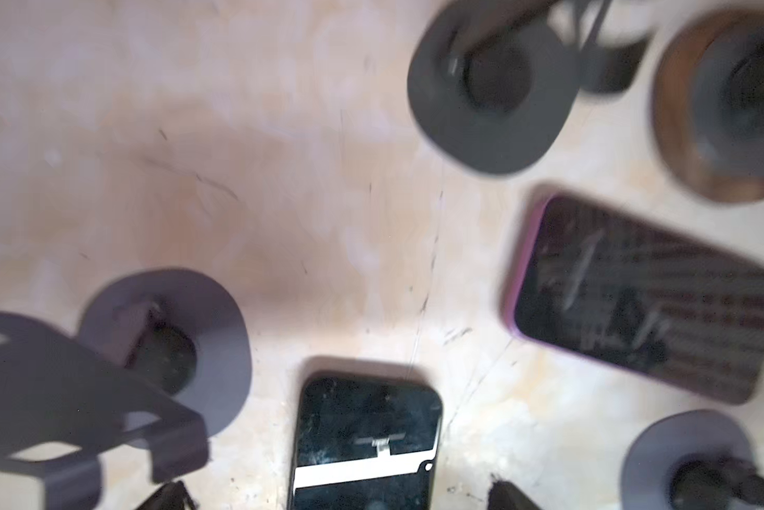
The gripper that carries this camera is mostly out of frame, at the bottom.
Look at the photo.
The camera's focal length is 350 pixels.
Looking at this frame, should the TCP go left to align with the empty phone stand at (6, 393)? yes
